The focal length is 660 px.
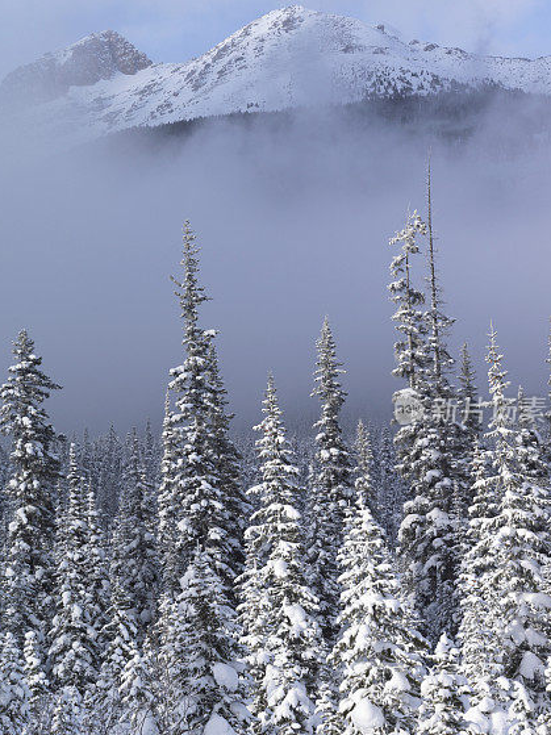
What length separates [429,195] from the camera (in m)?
41.8

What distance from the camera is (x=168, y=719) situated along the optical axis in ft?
51.4

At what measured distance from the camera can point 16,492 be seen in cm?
3025

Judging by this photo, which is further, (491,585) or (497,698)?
(491,585)

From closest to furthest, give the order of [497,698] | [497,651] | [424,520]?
[497,698] < [497,651] < [424,520]

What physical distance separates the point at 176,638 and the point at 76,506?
19.4m

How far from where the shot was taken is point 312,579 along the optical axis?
28518 mm

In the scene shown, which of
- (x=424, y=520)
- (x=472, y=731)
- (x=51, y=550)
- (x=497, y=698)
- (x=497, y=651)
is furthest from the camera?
(x=51, y=550)

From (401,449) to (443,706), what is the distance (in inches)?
800

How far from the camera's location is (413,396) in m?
30.5

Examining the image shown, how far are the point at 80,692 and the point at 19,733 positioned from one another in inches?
436

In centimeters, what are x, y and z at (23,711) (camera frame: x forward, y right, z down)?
(1535, -624, 855)

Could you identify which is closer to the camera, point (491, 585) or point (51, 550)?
point (491, 585)

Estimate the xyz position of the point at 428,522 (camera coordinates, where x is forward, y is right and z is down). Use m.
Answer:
(28.89, 6.64, 6.85)

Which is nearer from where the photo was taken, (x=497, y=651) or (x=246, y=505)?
(x=497, y=651)

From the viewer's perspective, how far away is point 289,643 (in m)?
17.8

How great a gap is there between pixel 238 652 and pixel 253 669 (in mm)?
607

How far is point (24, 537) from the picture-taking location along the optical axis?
30188mm

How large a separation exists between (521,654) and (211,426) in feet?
51.3

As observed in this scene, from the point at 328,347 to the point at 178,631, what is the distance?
2290cm

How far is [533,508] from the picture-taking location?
2307 cm

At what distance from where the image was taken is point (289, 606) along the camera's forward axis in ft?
58.2

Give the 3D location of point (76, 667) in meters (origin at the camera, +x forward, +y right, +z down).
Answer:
(27.40, -8.68, 13.14)
